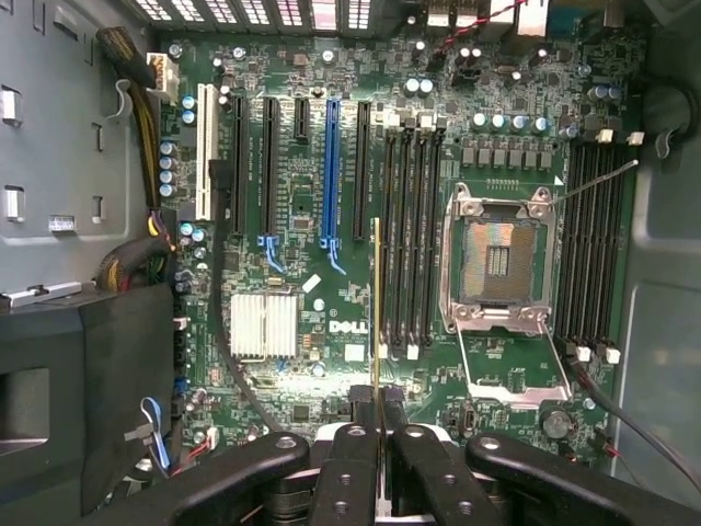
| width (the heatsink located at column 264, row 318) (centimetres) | 4 |
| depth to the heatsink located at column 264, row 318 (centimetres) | 29 |
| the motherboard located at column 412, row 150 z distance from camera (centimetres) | 29 |
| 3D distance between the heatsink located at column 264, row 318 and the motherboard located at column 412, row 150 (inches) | 6 |
